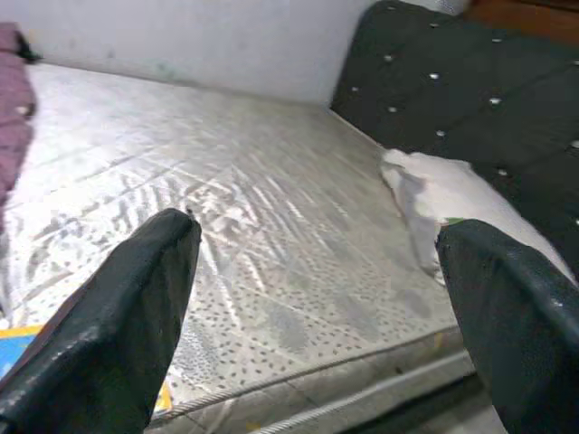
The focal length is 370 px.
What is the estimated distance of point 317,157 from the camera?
128.3cm

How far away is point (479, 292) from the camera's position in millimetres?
83

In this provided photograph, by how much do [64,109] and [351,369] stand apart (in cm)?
99.0

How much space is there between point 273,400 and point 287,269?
10.10 inches

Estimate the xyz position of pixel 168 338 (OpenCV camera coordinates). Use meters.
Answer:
(-0.027, 0.028, 0.081)

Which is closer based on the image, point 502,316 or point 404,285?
point 502,316

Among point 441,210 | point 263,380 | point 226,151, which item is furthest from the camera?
point 226,151

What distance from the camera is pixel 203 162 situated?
98.4cm

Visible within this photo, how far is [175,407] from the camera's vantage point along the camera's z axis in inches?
16.92

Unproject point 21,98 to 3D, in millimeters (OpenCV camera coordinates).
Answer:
(-675, -290, 925)

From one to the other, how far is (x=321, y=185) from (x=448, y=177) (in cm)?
36.3

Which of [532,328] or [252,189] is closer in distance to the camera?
[532,328]

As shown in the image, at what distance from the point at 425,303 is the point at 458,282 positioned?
2.369ft

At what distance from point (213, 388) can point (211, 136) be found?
2.773 feet

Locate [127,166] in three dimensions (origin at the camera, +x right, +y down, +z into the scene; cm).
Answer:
(-37.9, -10.8, 85.5)

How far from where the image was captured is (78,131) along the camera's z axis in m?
0.929

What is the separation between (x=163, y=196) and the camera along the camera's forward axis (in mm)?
794

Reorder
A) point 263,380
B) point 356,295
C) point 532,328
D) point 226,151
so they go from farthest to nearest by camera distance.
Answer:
point 226,151, point 356,295, point 263,380, point 532,328

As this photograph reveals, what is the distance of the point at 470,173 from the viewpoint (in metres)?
1.101

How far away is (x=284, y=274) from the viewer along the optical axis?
69.6cm

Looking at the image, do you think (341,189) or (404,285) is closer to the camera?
(404,285)

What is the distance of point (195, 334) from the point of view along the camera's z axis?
0.528 meters
